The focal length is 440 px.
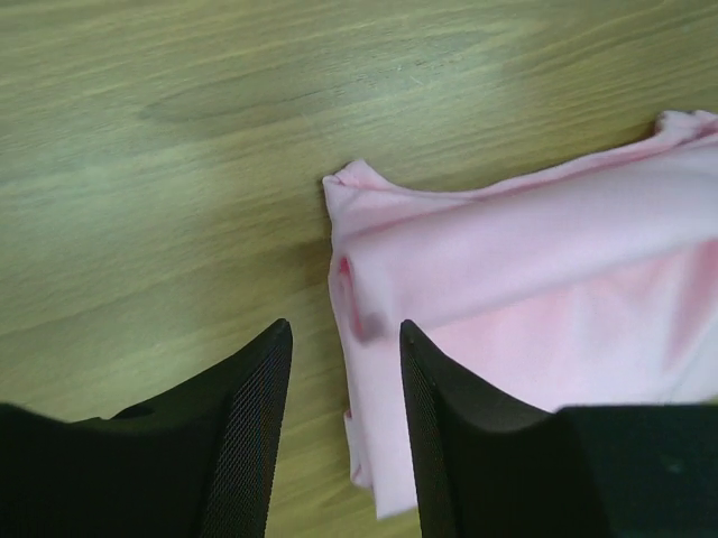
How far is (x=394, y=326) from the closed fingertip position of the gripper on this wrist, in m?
0.031

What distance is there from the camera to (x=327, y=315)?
21.7cm

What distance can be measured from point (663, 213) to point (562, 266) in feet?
0.183

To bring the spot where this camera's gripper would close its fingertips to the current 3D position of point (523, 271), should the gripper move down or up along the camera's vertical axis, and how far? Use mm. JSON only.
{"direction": "up", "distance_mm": 20}

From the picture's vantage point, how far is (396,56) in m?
0.194

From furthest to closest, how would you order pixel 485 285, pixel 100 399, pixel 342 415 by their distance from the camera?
pixel 342 415 → pixel 100 399 → pixel 485 285

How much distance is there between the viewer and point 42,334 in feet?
0.612

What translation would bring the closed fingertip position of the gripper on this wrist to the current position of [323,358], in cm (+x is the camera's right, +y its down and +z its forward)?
(-1.3, 2.4, 7.3)

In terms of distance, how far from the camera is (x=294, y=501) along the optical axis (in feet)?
0.786

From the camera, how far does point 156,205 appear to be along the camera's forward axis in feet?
0.607

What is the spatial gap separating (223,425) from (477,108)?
0.618 feet

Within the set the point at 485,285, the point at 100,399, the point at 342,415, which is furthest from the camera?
the point at 342,415

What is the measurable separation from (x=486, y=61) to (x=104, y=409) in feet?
0.789

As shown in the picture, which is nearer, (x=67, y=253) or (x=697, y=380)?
(x=67, y=253)

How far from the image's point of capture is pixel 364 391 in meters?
0.193

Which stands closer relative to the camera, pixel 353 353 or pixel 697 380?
pixel 353 353

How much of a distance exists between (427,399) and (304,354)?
0.476ft

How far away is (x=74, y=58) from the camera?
0.165m

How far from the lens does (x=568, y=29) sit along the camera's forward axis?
0.210m

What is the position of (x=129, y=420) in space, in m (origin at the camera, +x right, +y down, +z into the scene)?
(-0.036, 0.023, 0.067)

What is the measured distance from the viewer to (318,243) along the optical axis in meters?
0.206

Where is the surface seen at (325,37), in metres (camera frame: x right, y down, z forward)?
(-0.015, -0.100, 0.185)

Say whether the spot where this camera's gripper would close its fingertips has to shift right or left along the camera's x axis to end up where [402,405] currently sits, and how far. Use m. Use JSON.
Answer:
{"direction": "right", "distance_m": 0.025}

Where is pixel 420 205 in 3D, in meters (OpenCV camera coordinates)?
(0.026, -0.031, 0.198)

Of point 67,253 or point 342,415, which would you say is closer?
point 67,253

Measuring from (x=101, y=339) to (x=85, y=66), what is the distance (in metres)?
0.112

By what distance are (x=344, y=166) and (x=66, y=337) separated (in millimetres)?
144
